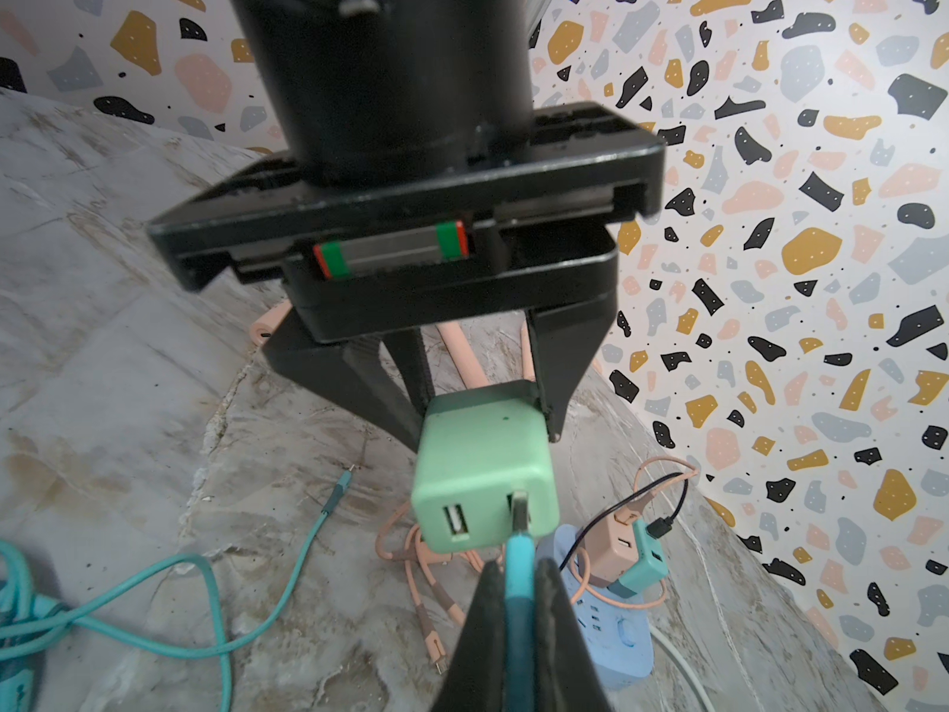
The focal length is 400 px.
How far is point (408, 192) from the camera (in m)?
0.07
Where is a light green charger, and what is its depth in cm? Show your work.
Pixel: (484, 443)
Endpoints: (467, 390), (491, 546)
Span in the image = sqrt((491 - 467)**2 + (546 - 390)**2) = 158 px
Physical span ~ 4.8 cm
Distance from the camera = focal length * physical span / span in the image = 400 * 4.8 / 158 = 12.2 cm
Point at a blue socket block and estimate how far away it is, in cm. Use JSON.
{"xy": [614, 629], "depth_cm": 30.4}
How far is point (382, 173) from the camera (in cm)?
7.6
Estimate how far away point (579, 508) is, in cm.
42.1
